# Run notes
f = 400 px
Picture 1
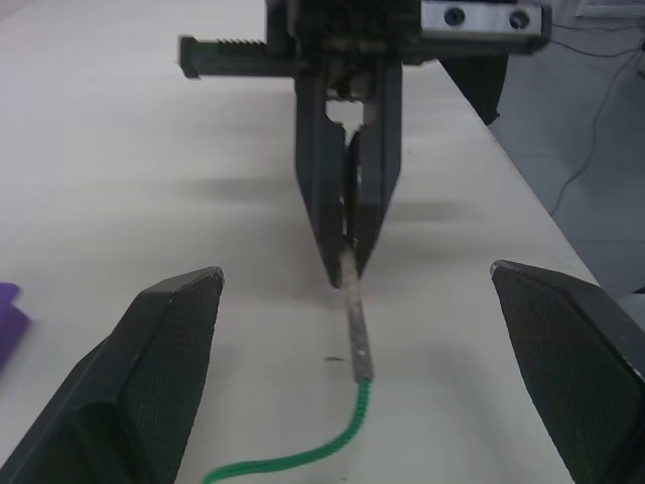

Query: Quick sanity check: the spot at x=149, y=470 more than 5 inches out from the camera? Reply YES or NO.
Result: NO.
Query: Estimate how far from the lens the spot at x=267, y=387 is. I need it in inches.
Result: It's 4.6 inches away.
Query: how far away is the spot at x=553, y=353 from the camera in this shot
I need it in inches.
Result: Close to 3.0 inches.
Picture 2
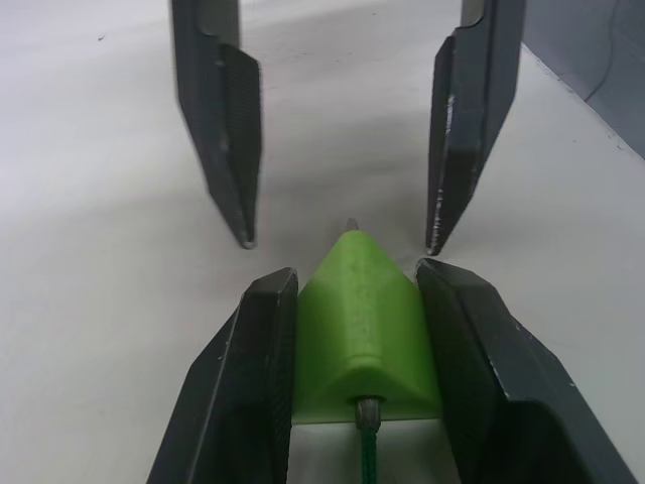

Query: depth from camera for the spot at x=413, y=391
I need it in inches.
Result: Looks like 2.9 inches.
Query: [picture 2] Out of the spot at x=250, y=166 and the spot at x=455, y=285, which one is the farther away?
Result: The spot at x=250, y=166, I'd say.
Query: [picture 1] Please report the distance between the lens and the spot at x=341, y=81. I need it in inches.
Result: It's 5.3 inches away.
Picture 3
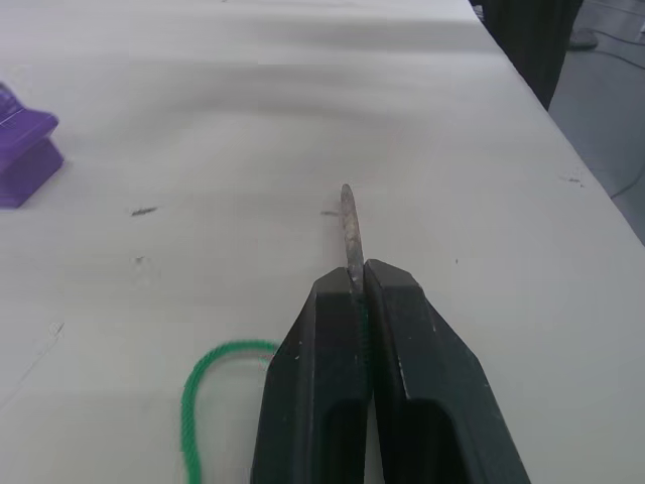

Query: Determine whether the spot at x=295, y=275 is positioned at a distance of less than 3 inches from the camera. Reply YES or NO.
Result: NO.
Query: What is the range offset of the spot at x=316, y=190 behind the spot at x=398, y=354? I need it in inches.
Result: The spot at x=316, y=190 is farther by 2.9 inches.
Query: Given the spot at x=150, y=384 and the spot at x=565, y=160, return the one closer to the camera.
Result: The spot at x=150, y=384 sits closer.
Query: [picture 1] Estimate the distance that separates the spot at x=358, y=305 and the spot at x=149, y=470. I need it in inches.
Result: Somewhere around 2.9 inches.
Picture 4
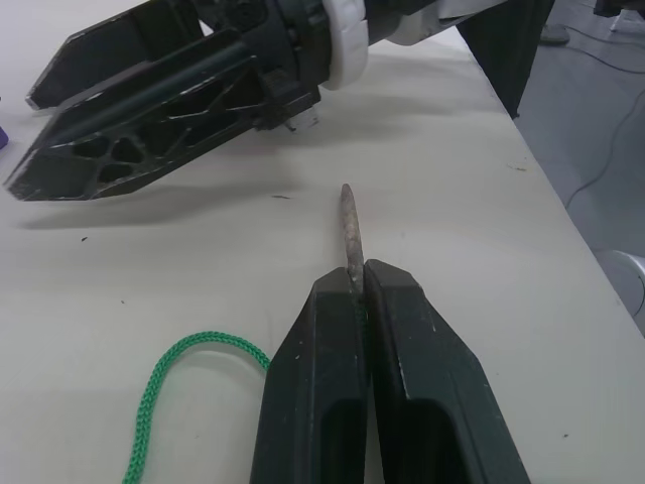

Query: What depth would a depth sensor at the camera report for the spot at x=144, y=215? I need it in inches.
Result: About 4.6 inches.
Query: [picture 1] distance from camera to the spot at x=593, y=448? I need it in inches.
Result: I'd estimate 2.5 inches.
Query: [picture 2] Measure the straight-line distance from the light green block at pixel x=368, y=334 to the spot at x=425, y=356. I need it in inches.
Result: Approximately 0.5 inches.
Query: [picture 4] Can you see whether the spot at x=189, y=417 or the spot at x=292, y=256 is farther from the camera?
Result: It would be the spot at x=292, y=256.
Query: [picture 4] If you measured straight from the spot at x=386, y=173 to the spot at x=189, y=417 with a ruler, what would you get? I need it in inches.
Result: The distance is about 3.9 inches.
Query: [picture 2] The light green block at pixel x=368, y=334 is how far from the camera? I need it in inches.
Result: Its depth is about 2.9 inches.
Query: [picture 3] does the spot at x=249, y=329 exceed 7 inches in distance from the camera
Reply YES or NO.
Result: NO.
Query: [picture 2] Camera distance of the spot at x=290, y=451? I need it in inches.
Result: 3.4 inches.
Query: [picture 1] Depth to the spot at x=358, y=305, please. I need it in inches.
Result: Somewhere near 4.8 inches.
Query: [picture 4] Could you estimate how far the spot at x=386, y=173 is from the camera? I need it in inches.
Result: Roughly 5.6 inches from the viewpoint.
